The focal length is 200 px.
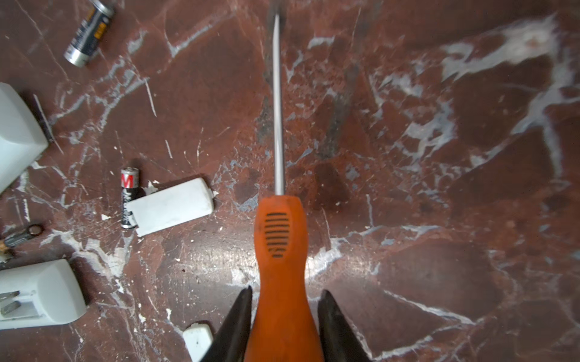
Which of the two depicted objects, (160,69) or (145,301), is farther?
(145,301)

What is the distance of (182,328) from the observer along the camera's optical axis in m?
0.172

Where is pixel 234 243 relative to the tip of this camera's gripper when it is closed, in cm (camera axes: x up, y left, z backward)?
(0.9, 3.4, -5.5)

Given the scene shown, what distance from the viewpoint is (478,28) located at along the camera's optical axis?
10.4 cm

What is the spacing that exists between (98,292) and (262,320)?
198 millimetres

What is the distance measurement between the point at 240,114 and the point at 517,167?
161 millimetres

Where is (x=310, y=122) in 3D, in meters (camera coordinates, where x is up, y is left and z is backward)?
(0.035, -0.017, -0.126)

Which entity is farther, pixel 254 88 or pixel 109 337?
pixel 109 337

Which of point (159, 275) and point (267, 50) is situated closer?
point (267, 50)

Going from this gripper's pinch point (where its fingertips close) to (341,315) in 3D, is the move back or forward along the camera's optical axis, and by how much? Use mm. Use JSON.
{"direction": "back", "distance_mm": 20}

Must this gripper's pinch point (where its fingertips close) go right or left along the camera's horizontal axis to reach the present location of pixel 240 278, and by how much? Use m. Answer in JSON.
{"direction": "left", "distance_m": 0.031}

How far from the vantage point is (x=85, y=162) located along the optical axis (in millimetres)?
158

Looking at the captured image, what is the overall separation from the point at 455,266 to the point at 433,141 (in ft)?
0.246

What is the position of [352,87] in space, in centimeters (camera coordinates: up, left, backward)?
(5.2, -4.1, -11.8)

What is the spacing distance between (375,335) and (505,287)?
0.084 m

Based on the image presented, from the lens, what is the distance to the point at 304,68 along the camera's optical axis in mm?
121

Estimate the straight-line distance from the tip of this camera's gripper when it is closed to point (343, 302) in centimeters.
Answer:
7.1

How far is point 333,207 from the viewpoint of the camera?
0.133 metres

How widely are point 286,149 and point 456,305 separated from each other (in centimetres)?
14.4

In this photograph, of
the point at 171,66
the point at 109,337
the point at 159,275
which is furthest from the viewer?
the point at 109,337

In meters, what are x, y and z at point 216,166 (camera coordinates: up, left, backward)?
(0.010, 0.046, -0.141)

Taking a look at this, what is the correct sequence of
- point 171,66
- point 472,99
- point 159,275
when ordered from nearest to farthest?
point 472,99, point 171,66, point 159,275

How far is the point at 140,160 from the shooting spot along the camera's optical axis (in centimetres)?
15.0

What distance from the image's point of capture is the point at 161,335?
17.7cm

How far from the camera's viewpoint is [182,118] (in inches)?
5.46

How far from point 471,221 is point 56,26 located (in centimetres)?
29.6

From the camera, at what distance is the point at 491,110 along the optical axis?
11.0cm
